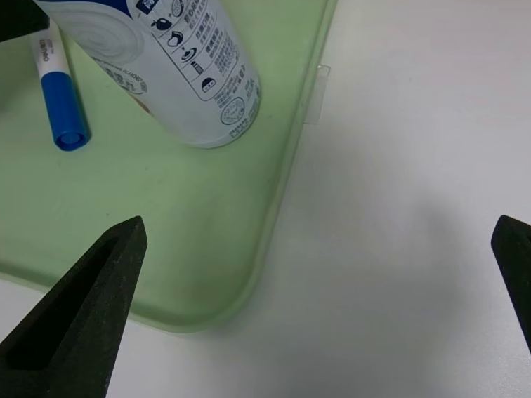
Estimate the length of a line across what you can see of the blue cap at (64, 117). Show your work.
True size ≈ 4.1 cm
Endpoints: (50, 72), (75, 149)
Size in pixels = √((75 − 50)² + (149 − 72)²) = 81 px
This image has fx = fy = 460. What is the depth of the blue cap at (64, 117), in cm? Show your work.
Distance = focal length × true size / size in pixels = 460 × 4.1 / 81 = 23.3 cm
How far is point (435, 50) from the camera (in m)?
0.207
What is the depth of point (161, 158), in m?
0.225
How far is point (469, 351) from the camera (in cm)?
17.9
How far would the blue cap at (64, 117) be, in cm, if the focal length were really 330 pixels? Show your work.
Distance = focal length × true size / size in pixels = 330 × 4.1 / 81 = 16.7 cm
